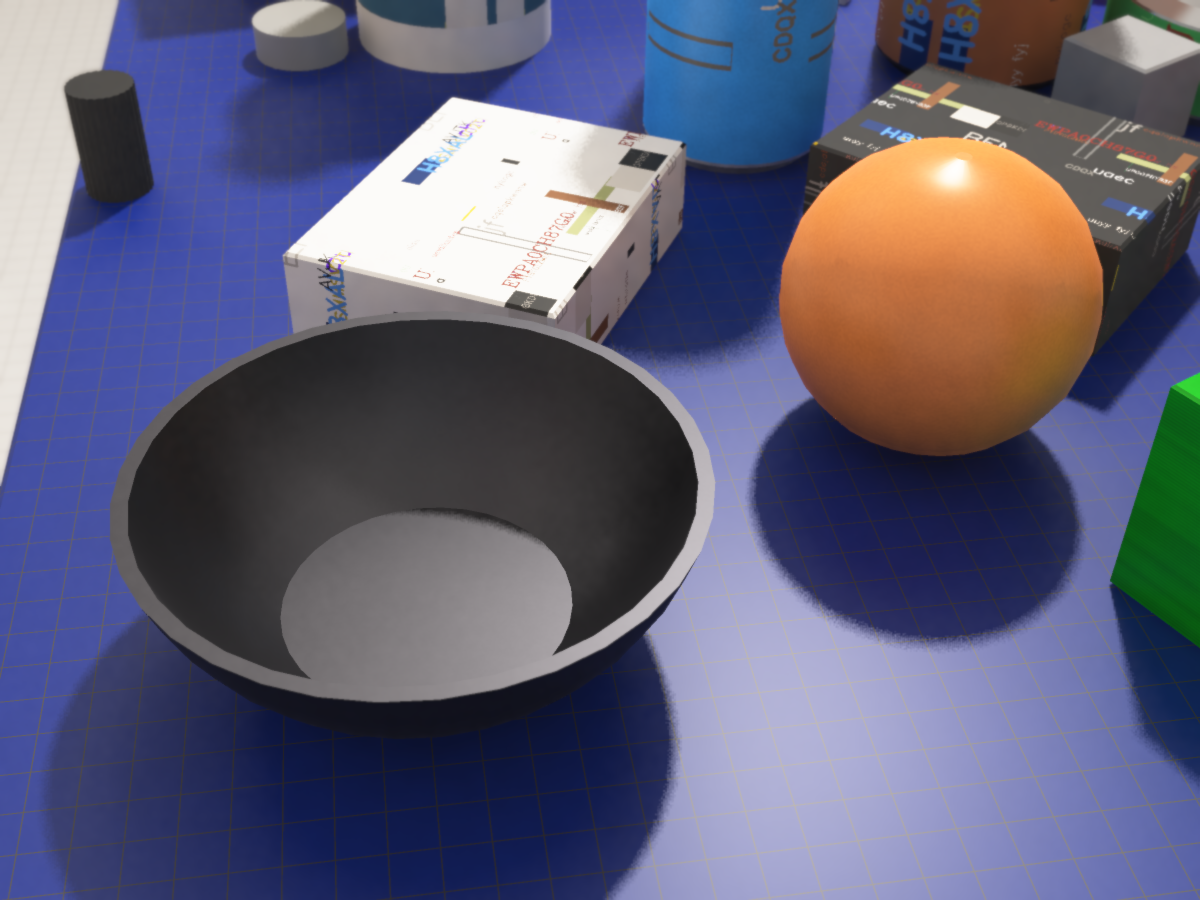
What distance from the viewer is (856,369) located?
0.297 meters

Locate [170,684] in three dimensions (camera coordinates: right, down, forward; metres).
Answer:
(-0.079, 0.043, 0.274)

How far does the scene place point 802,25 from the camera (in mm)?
400

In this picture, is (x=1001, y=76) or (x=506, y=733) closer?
(x=506, y=733)

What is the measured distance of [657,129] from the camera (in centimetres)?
42.9

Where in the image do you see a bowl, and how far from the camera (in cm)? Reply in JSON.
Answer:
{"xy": [413, 519], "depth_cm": 30.4}

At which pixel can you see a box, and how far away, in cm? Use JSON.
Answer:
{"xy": [496, 224], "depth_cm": 35.2}

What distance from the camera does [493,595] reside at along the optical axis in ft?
0.942

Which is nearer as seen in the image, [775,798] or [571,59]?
[775,798]

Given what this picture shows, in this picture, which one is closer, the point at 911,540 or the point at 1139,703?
the point at 1139,703

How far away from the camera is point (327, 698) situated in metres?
0.225

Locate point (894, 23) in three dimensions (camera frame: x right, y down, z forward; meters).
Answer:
(0.093, -0.135, 0.473)

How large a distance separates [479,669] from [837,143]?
17.8cm

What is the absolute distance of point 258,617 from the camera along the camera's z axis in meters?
0.278

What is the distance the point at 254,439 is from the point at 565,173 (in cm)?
11.9

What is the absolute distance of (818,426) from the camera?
337mm

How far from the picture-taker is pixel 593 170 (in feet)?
1.226

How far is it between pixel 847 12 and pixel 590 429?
0.919 ft

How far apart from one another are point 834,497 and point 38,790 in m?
0.166
